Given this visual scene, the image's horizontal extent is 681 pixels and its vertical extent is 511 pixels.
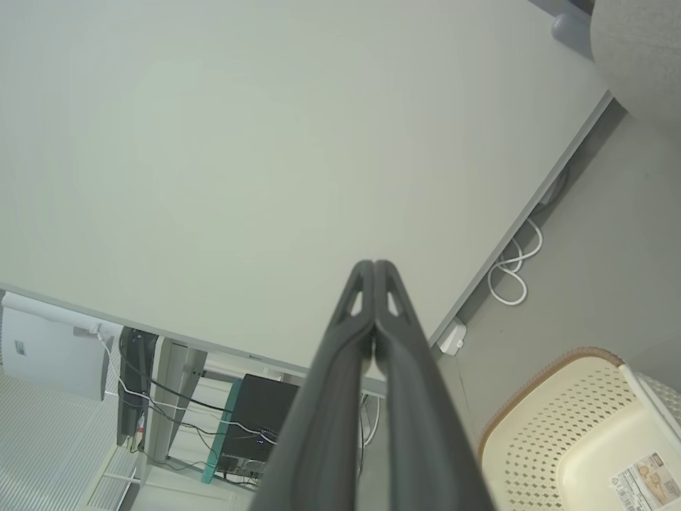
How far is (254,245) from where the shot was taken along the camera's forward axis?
0.771m

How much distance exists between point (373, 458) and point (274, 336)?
2.004ft

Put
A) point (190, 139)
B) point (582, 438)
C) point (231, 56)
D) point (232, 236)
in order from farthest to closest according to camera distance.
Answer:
point (232, 236), point (190, 139), point (231, 56), point (582, 438)

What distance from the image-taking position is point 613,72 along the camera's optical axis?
289mm

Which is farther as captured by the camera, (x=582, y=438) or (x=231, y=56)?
(x=231, y=56)

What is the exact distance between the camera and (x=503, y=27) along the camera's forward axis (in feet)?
1.724

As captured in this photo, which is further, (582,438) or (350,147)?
(350,147)

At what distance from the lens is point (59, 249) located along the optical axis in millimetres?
795

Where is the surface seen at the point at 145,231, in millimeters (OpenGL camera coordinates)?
(-406, 52, -763)

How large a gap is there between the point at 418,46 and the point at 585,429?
2.135 feet

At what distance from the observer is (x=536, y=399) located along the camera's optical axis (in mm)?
453

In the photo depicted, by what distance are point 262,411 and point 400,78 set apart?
6.277ft

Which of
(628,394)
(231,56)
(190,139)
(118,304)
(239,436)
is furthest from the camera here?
(239,436)

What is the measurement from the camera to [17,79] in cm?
61.0

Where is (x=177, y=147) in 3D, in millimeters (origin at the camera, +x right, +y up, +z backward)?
(-298, 198, -663)

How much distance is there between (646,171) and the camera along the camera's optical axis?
526 millimetres

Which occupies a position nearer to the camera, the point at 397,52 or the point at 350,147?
the point at 397,52

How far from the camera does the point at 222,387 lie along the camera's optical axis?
1941mm

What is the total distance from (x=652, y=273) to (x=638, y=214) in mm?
110

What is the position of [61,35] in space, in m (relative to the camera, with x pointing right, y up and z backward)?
(-0.448, 0.352, -0.571)

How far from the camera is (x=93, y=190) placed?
2.351ft

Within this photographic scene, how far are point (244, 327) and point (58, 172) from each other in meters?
0.496

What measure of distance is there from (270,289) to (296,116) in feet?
1.301
